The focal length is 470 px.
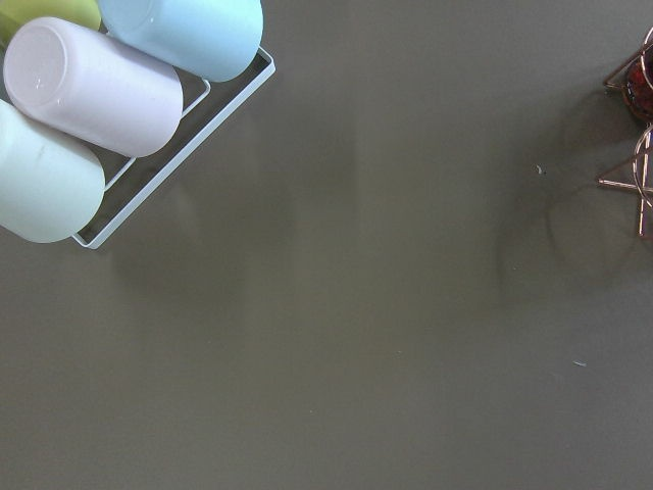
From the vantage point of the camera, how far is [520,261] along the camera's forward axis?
1.308 ft

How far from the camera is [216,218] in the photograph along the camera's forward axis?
1.346 ft

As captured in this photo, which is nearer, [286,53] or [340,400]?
[340,400]

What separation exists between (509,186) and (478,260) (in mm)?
71

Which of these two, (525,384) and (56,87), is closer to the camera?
(56,87)

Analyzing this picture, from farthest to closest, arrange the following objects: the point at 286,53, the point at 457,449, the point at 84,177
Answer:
the point at 286,53, the point at 457,449, the point at 84,177

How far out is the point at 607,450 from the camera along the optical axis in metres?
0.375

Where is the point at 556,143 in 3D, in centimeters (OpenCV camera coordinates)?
(20.0, -9.1, 41.2)

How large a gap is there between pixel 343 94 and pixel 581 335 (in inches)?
11.30

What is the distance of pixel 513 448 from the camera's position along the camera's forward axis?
1.238 ft

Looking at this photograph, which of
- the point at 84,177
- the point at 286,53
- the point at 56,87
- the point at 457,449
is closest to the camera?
the point at 56,87

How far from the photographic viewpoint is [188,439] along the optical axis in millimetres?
384

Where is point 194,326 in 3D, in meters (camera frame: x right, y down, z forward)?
(-0.111, 0.066, 0.398)

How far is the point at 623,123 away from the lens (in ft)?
1.355

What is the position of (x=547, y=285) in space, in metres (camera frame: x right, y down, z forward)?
(0.183, 0.031, 0.395)

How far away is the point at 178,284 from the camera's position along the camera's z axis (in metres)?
0.403

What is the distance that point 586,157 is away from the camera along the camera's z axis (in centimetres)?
41.0

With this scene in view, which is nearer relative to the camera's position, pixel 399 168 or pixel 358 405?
pixel 358 405

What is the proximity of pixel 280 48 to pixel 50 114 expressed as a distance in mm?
226

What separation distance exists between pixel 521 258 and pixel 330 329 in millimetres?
171

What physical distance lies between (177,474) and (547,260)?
1.149 feet

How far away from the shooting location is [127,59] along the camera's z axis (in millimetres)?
286

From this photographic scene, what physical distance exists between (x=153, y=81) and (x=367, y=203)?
193 millimetres
